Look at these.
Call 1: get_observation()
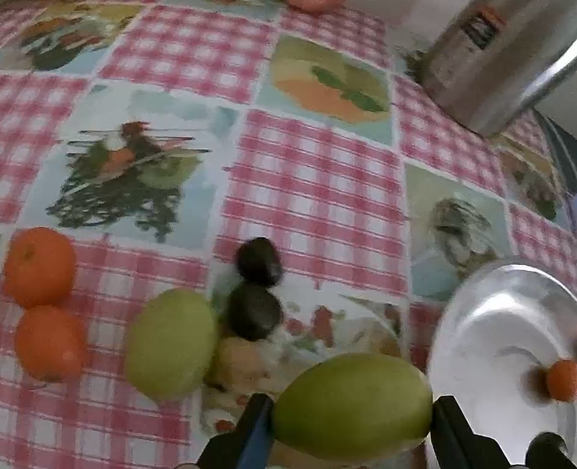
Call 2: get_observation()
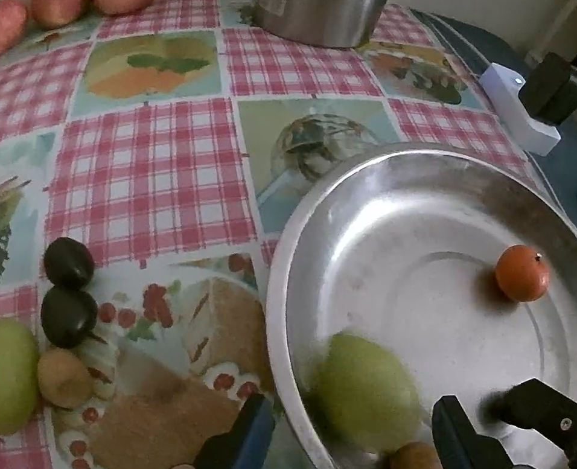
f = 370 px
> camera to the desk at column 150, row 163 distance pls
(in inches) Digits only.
8.5
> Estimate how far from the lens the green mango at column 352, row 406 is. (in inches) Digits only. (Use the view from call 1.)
3.7
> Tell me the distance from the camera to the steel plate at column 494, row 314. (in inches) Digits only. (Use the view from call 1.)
9.5
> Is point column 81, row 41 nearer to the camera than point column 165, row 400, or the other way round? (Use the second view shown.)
point column 165, row 400
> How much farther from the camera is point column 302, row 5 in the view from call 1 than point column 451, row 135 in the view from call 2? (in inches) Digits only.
2.6
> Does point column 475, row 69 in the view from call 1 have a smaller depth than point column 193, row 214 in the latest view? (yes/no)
no
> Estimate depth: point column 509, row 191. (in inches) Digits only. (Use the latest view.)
8.7
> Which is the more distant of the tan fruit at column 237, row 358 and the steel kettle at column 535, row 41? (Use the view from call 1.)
steel kettle
